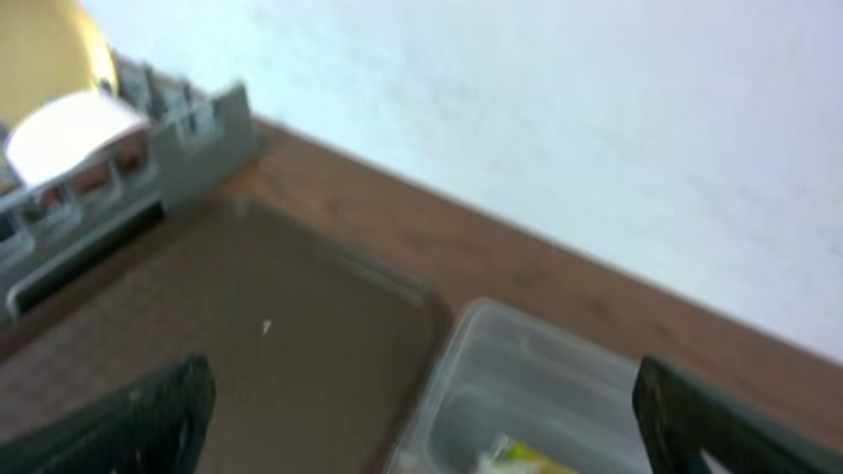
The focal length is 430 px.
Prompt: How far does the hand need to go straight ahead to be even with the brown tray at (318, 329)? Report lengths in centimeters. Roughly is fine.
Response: 25 centimeters more.

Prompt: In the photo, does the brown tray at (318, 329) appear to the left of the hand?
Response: Yes.

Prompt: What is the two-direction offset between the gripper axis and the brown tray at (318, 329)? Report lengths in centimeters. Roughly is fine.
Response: It's 9 centimeters to the left and 17 centimeters down in the gripper's frame.

